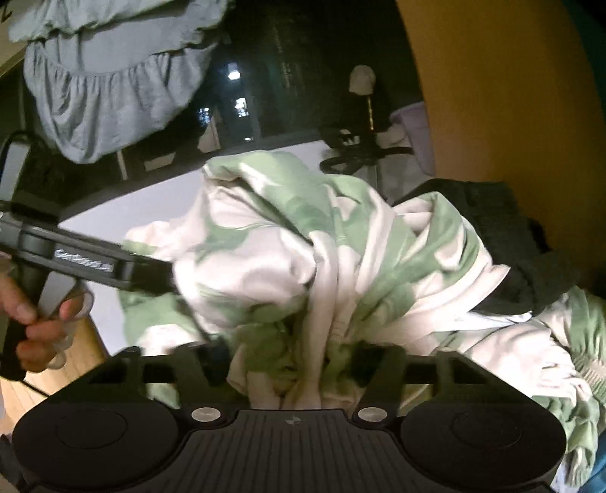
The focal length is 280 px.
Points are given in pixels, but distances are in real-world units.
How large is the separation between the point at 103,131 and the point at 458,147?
1217mm

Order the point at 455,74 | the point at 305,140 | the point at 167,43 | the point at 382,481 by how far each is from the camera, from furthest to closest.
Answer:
the point at 305,140 → the point at 167,43 → the point at 455,74 → the point at 382,481

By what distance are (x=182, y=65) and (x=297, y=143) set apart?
82.0 centimetres

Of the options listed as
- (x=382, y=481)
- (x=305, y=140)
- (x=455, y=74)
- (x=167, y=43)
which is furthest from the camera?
(x=305, y=140)

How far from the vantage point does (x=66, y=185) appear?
1.123 metres

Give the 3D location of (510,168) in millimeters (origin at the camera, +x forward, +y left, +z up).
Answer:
(199, -215, 95)

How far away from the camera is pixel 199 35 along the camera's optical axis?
32.29 inches

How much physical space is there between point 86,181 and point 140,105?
57.9cm

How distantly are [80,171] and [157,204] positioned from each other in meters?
0.496

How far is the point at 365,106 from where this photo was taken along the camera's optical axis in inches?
56.98

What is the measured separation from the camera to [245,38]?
1.227 metres

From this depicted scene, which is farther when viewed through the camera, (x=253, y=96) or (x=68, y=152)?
(x=253, y=96)

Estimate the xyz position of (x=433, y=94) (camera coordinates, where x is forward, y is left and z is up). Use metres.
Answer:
(0.271, -0.180, 0.214)

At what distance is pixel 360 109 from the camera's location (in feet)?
4.787

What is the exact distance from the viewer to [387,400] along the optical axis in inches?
2.33

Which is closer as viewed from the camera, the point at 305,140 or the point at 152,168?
the point at 152,168

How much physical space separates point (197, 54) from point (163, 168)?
2.229 ft

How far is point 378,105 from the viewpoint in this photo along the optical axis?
1.386 m

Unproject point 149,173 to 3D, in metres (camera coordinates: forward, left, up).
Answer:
(1.358, 0.757, 0.505)

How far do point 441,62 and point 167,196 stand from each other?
55.36 inches

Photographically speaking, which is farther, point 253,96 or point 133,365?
point 253,96

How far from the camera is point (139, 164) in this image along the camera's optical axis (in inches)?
51.93

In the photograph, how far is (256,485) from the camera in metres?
0.037
